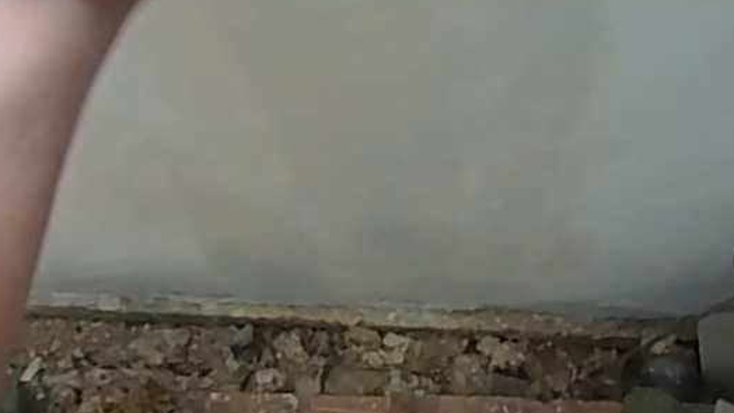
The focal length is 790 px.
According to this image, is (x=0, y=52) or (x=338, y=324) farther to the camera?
(x=338, y=324)

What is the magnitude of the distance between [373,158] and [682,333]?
0.908 metres

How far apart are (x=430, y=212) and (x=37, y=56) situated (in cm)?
75.9

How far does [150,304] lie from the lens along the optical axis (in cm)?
174.6

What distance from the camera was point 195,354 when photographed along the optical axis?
1787 mm

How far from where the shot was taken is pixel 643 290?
1.536 meters

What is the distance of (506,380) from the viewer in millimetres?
1659

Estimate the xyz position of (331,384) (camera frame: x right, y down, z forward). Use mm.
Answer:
(-74, 380, 1683)

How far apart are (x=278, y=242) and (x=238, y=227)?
73 millimetres

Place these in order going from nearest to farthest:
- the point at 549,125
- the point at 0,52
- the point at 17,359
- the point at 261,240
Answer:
the point at 0,52 → the point at 549,125 → the point at 261,240 → the point at 17,359

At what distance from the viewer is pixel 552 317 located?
1629 millimetres

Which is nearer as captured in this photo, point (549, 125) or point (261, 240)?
point (549, 125)

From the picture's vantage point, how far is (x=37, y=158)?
37.2 cm

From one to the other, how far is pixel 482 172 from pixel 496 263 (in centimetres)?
31.9

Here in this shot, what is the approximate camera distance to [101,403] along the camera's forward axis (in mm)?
1457

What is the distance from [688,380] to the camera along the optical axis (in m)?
1.575

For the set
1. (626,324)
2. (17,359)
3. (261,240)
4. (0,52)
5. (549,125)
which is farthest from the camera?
(17,359)

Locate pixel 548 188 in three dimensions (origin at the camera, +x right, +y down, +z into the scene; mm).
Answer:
(249, -25, 1060)

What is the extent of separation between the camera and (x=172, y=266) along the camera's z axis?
1.523m

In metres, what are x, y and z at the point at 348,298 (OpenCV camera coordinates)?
(-0.038, 0.194, 1.650)

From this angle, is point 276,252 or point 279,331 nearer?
point 276,252

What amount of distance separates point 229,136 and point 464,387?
92.6 centimetres

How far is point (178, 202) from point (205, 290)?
0.504 meters
